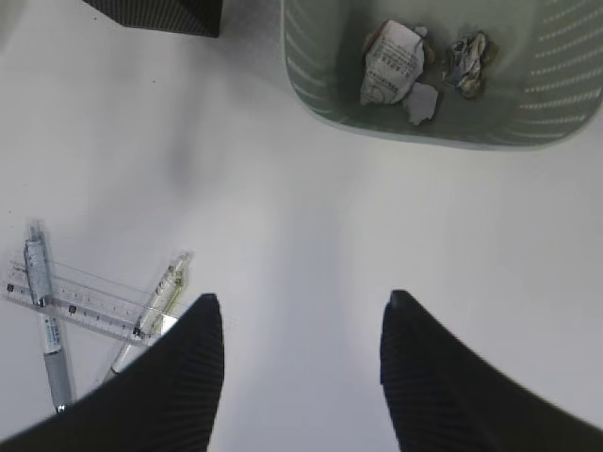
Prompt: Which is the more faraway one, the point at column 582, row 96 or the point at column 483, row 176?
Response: The point at column 483, row 176 is further away.

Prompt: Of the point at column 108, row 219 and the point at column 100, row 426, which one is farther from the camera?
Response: the point at column 108, row 219

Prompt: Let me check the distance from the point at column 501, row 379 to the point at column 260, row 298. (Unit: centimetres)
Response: Roughly 25.4 centimeters in a straight line.

